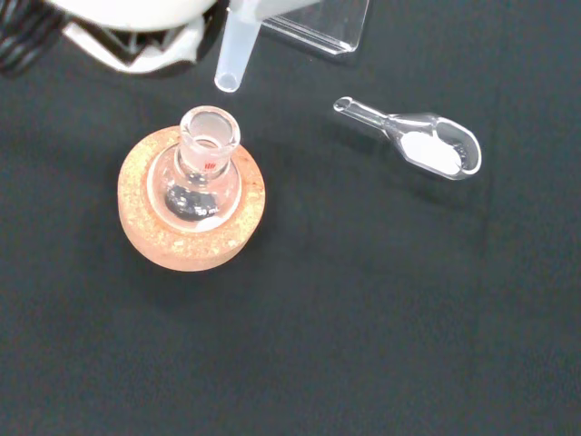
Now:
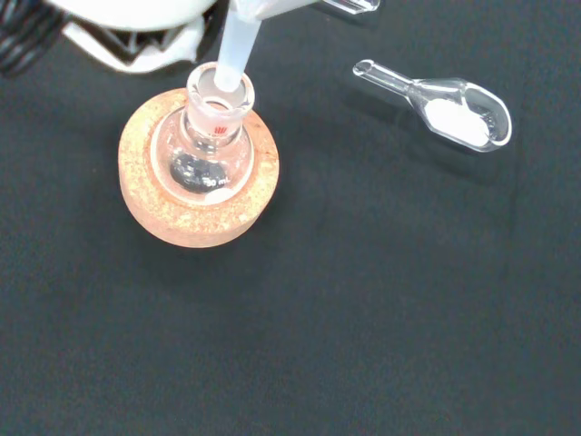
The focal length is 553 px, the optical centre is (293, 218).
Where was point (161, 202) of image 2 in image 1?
[156, 229]
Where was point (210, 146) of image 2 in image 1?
[201, 179]
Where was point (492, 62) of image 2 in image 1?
[463, 96]
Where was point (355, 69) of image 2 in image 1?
[335, 105]
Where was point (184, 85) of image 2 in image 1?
[178, 123]
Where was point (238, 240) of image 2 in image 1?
[228, 263]
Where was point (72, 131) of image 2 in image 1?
[74, 165]
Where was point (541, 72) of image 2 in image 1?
[510, 105]
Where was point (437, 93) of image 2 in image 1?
[411, 126]
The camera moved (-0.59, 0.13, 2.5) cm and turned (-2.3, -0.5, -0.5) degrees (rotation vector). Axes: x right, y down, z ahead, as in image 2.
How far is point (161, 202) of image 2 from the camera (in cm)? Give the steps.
Same point in image 1: (156, 229)
Lens distortion: small
Corrected for the turn = (156, 229) rotated by (2.3, 0.5, 0.5) degrees = (161, 206)
Shift in y = 206 - 202 = 4 px, too small to triangulate
Depth by eye ≈ 26.1 cm
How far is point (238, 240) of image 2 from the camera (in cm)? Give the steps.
Same point in image 1: (228, 263)
Lens distortion: small
Corrected for the turn = (228, 263) rotated by (2.3, 0.5, 0.5) degrees = (233, 240)
Shift in x = 233 - 238 = -5 px, too small to triangulate
Depth by eye ≈ 29.5 cm
